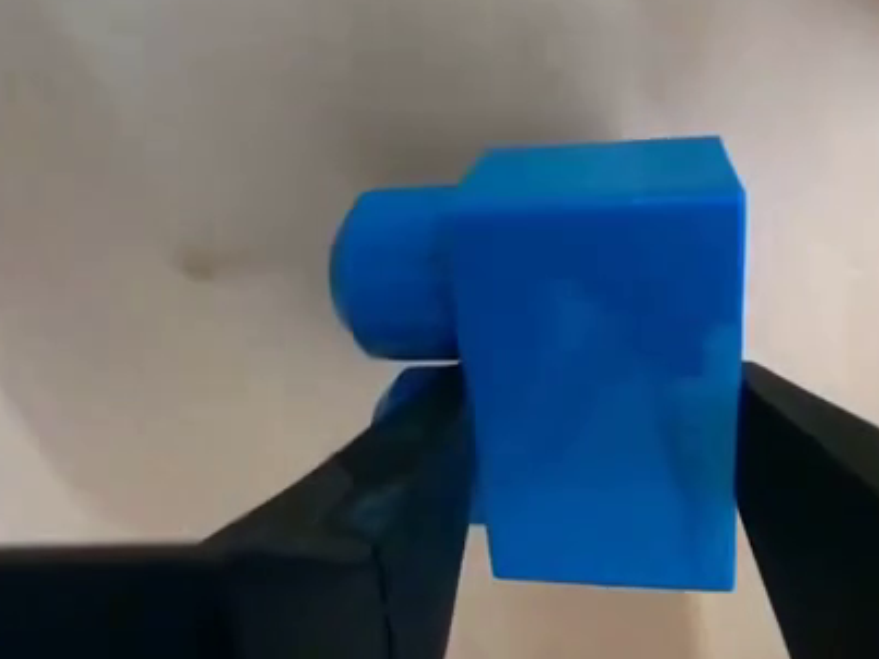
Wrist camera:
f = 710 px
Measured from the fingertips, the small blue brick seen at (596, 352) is 2 centimetres away.
